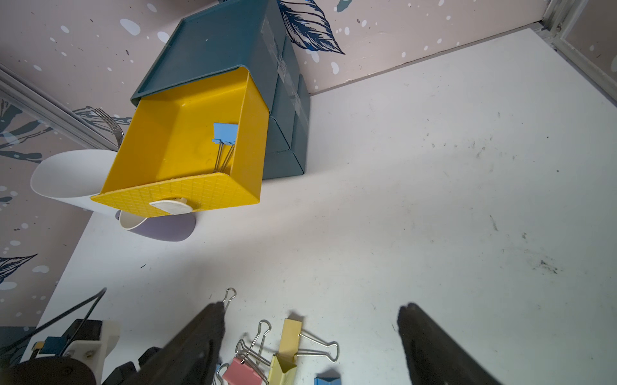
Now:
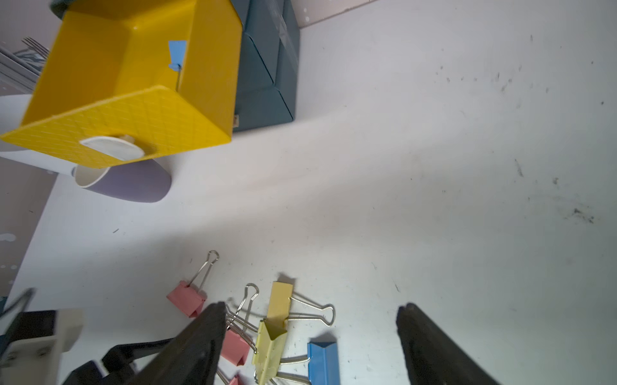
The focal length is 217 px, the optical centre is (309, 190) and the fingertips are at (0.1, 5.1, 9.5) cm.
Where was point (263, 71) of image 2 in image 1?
[282, 140]
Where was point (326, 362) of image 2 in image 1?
out of view
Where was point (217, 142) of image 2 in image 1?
[248, 203]
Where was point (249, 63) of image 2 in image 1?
[271, 135]
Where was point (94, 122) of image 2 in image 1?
[163, 190]
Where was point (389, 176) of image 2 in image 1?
[385, 226]
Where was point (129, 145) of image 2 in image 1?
[184, 205]
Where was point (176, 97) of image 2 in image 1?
[228, 178]
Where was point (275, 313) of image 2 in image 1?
[286, 348]
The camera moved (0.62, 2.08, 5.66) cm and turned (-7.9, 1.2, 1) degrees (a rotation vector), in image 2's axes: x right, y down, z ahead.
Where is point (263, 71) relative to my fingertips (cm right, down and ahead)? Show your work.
Match in image 1: (282, 140)
Lens distortion: small, but non-square pixels can throw off triangulation
Depth by eye ~ 27.4 cm
Right of the camera ~ -5.8 cm
Down from the camera ~ -14.0 cm
From the fingertips = (right, down, depth) - fingertips = (-5.8, -14.0, 27.4) - (0.1, 5.1, 9.5) = (-5.9, -19.1, 17.9) cm
Between the fingers? no
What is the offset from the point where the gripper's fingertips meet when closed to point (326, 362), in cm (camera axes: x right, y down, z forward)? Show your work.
Match in image 1: out of view, so can't triangulate
Depth by eye ~ 22.0 cm
Right of the camera ~ 1.8 cm
Down from the camera ~ 16.3 cm
From the fingertips = (right, down, depth) - fingertips = (1.8, 16.3, 22.0) - (0.1, 5.1, 9.5) = (1.7, 11.2, 12.5) cm
Between the fingers? no
